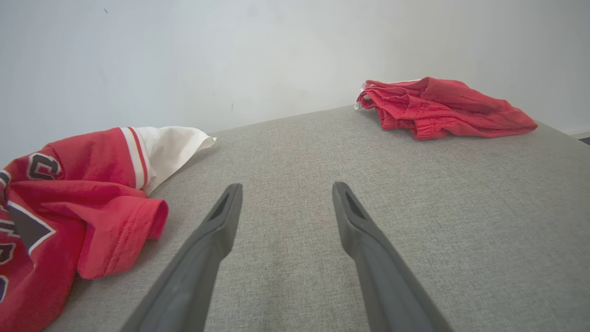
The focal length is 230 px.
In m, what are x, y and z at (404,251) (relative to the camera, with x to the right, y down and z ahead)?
(0.078, 0.050, 0.163)

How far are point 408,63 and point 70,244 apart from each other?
65.2cm

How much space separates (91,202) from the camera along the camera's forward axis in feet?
0.62

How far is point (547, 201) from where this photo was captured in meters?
0.17

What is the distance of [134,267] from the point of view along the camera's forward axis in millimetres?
187

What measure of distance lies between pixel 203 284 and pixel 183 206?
0.19 m

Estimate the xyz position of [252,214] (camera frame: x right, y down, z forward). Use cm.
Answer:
(-4.1, 2.9, 21.2)

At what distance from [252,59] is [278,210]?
0.43 metres

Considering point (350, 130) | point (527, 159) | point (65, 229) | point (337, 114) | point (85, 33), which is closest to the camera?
point (65, 229)

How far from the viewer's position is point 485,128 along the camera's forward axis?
253 millimetres

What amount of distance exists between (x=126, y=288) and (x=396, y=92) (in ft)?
1.13

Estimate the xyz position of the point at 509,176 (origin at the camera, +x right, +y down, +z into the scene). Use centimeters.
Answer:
(19.7, -0.7, 20.3)

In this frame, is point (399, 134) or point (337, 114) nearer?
point (399, 134)

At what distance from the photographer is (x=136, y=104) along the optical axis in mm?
537

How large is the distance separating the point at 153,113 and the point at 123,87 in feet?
0.27

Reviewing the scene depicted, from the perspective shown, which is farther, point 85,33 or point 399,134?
point 85,33

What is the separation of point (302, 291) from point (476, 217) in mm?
148

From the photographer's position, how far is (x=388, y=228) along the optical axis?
17.9 cm

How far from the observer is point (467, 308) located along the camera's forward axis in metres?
0.13

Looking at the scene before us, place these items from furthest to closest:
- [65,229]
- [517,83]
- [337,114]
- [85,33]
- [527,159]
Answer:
[517,83], [85,33], [337,114], [527,159], [65,229]

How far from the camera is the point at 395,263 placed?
0.07 m

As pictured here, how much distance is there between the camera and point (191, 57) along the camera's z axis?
49.2 cm

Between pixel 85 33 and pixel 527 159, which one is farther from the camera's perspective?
pixel 85 33
